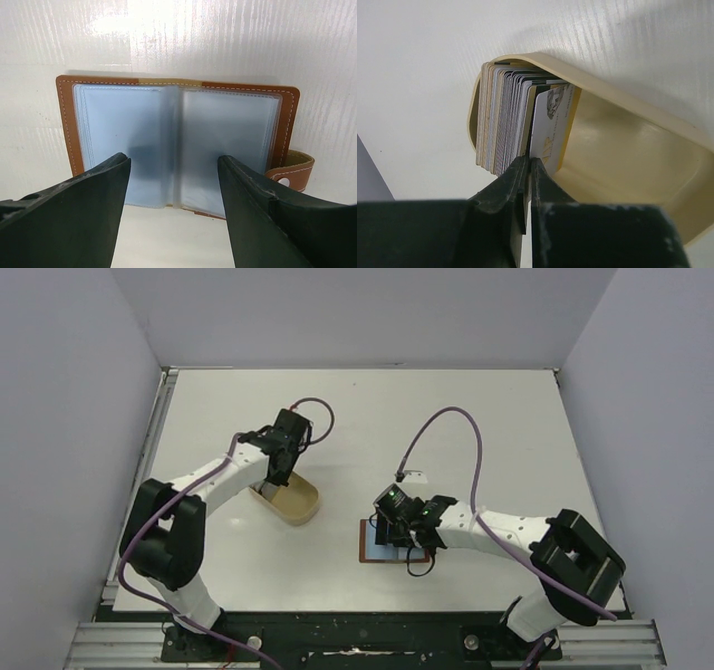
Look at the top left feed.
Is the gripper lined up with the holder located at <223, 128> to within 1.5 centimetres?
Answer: No
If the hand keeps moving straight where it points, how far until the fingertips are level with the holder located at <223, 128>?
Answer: Approx. 13 millimetres
